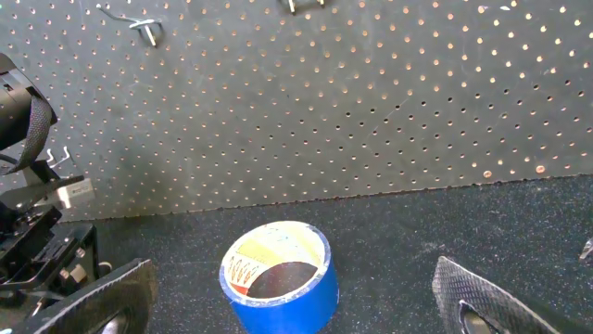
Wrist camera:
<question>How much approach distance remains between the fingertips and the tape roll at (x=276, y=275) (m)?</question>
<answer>0.133 m</answer>
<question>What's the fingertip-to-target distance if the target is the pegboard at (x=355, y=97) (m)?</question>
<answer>0.251 m</answer>
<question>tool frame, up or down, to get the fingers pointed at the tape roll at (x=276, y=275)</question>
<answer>Down</answer>
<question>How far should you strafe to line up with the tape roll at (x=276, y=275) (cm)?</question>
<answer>Left by 2.0 cm</answer>
